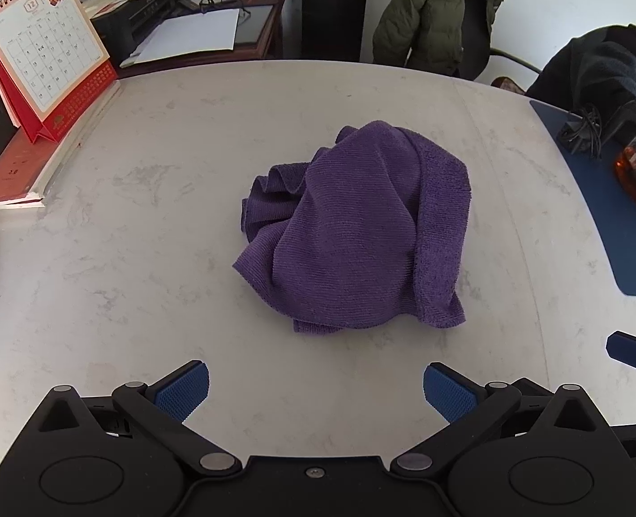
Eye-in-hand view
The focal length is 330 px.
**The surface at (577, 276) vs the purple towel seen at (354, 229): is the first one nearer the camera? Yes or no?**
no

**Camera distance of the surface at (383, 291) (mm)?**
Somewhere near 237 mm.

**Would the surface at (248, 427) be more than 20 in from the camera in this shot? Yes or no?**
no

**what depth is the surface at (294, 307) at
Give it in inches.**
Maybe 9.7 in.

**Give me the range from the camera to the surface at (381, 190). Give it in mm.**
Close to 242 mm.

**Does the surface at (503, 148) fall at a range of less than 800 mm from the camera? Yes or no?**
yes

